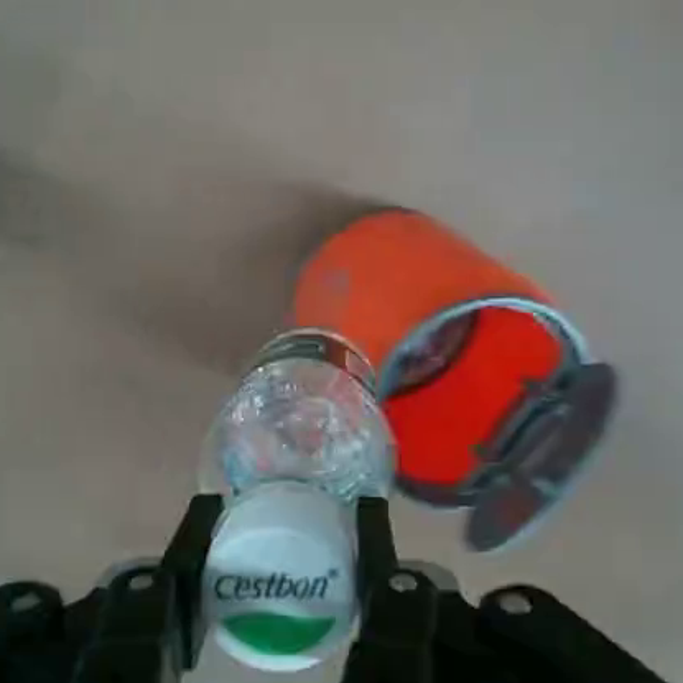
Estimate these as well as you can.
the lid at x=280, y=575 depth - 12 centimetres
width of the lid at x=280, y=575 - 3 centimetres
